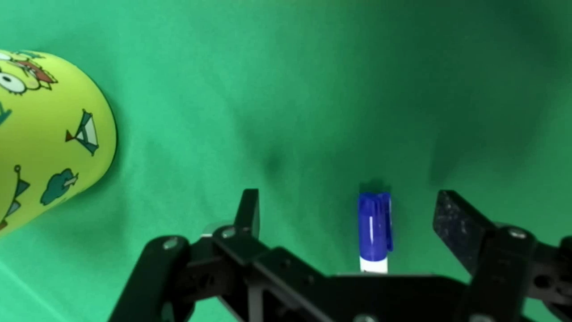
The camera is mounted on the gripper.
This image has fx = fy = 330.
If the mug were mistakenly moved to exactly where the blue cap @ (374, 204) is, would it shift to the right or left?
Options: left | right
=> right
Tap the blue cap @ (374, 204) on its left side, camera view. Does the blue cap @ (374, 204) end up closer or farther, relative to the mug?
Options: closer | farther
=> farther
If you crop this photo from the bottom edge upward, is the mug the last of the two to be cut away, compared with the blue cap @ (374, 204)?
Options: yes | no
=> yes
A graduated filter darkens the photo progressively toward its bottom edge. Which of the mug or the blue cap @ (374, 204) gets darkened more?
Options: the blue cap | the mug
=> the blue cap
